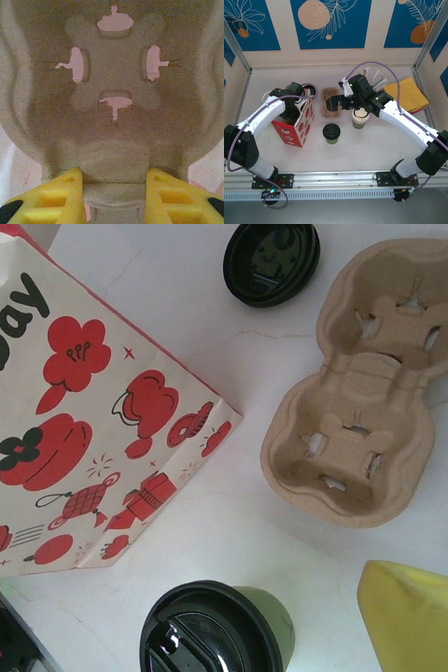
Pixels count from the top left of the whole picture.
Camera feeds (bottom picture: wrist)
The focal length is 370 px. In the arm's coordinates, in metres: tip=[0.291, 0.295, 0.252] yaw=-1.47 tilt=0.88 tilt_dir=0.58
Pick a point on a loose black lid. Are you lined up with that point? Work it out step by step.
Loose black lid: at (272, 262)
Spot straight below the gripper: (319, 563)
Offset right in the picture ≈ -0.011 m
Offset up in the picture ≈ 0.279 m
Picture right, in the arm's axes = (cos(yaw), sin(yaw)) = (cos(-1.47), sin(-1.47)) = (0.101, -0.995)
Picture up, in the arm's axes = (-sin(yaw), cos(yaw)) = (0.995, 0.101)
Move = offset right × picture right + offset up × picture up = -0.011 × (0.101, -0.995) + 0.279 × (0.995, 0.101) = (0.276, 0.039) m
Goal = tip + move = (0.291, 0.295) + (0.276, 0.039) = (0.567, 0.334) m
Length of the move = √(0.276² + 0.039²) = 0.279 m
Lined up (within 0.02 m)? 0.279 ≥ 0.02, so no
